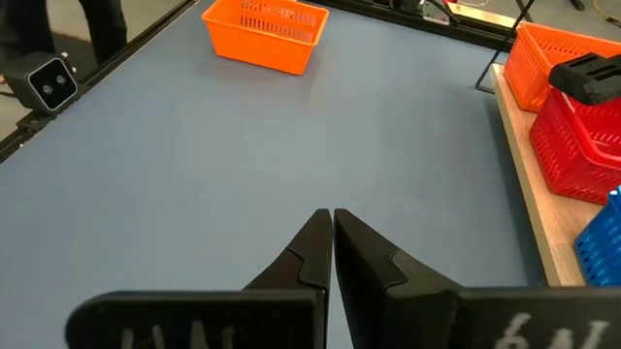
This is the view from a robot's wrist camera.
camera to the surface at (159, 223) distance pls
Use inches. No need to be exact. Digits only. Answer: 11
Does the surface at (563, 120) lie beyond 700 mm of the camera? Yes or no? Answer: No
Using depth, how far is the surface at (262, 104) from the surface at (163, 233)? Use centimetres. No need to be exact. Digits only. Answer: 19
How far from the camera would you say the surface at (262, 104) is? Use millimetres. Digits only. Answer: 388
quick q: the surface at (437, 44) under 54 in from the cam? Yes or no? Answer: Yes
